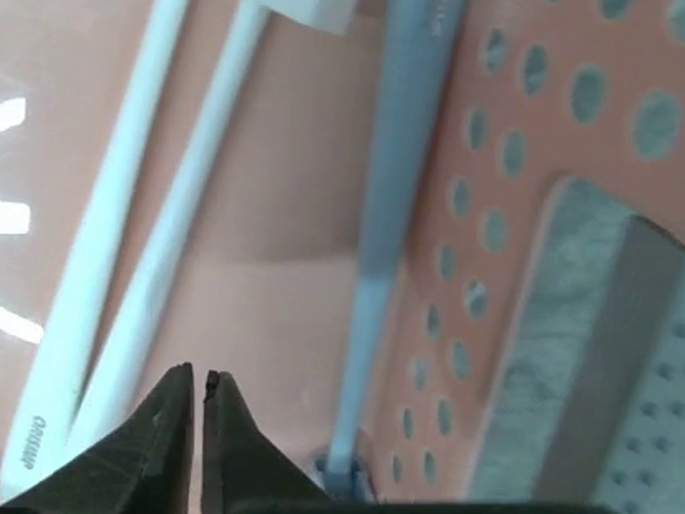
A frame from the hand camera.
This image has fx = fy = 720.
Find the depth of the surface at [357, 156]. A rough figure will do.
Approximately 17 centimetres.
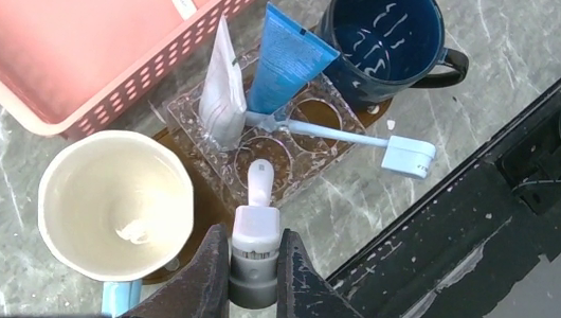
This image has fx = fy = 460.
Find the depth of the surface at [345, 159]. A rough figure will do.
Approximately 43 centimetres.
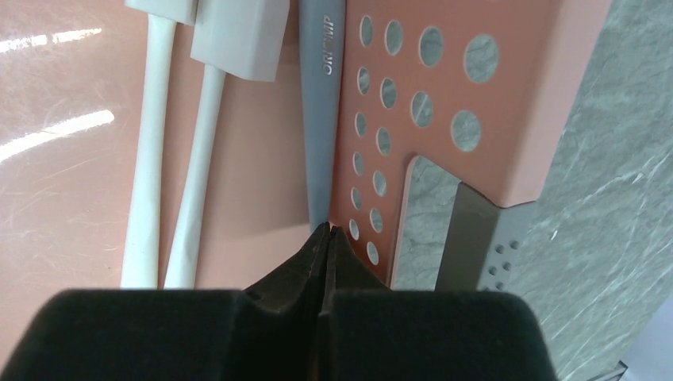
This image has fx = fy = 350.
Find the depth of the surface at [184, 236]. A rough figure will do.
Approximately 13 centimetres.
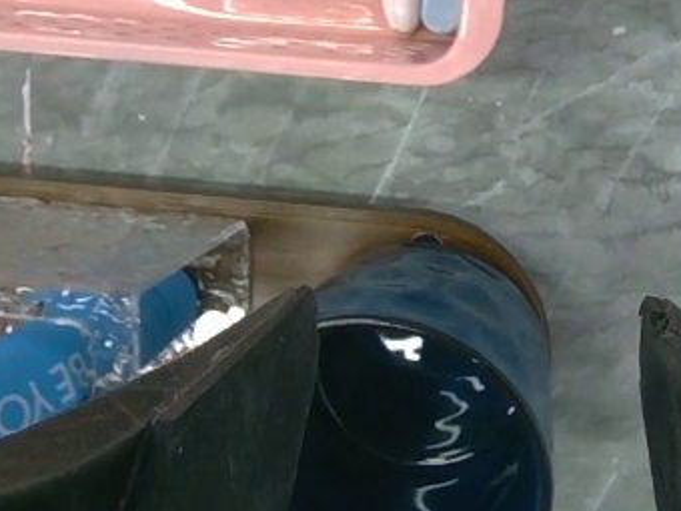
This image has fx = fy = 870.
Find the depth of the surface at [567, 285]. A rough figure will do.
Approximately 31 centimetres.
